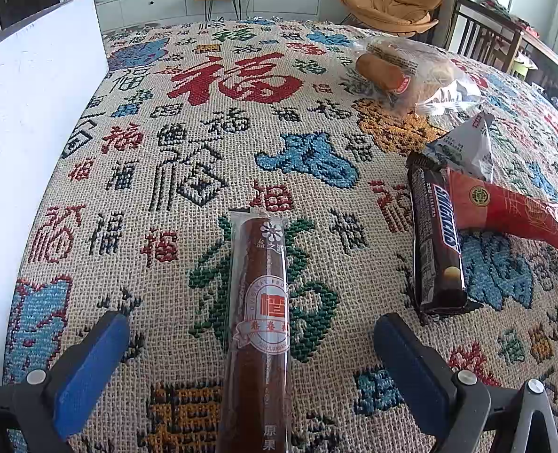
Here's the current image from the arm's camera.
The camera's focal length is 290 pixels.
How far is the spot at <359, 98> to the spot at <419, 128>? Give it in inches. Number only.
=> 2.4
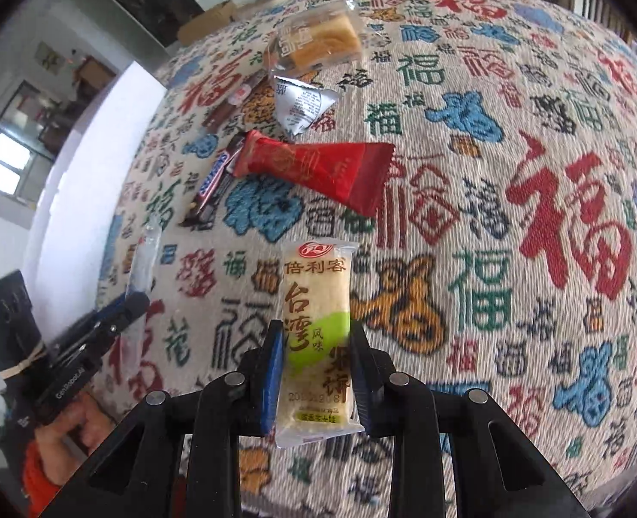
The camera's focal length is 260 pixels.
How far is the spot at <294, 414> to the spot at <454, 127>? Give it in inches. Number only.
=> 8.0
